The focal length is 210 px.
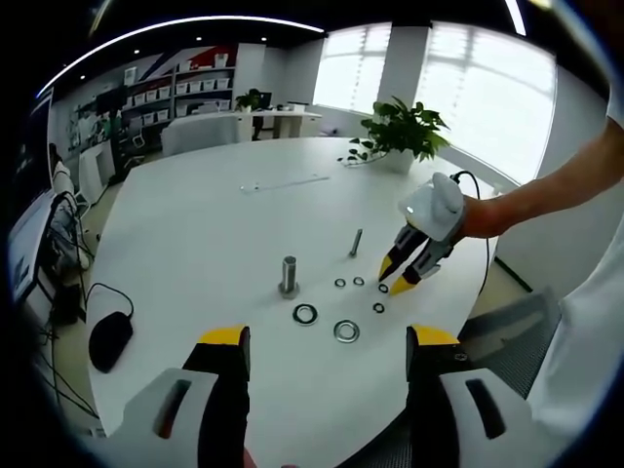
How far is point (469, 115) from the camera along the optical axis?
177.3cm

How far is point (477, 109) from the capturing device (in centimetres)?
165.1

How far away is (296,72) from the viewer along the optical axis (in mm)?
3566

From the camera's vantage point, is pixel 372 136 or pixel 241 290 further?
pixel 372 136

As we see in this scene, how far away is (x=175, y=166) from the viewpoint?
0.654m

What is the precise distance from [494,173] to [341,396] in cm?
275.2

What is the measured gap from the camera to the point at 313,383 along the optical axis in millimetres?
203

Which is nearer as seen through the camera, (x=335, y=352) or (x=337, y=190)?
(x=335, y=352)

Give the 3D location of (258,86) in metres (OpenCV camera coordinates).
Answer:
(-1.440, -3.391, 3.525)

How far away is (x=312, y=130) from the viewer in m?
2.808

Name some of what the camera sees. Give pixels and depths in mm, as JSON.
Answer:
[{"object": "big washers", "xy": [347, 331], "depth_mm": 269}]

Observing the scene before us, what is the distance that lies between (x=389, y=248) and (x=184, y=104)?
4658 millimetres

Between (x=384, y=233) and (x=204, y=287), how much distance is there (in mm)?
395

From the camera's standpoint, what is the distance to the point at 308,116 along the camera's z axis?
2.635 meters

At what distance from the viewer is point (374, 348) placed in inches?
9.87

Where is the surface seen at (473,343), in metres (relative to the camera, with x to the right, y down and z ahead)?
(0.262, 0.184, 0.256)

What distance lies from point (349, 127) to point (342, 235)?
343.6cm
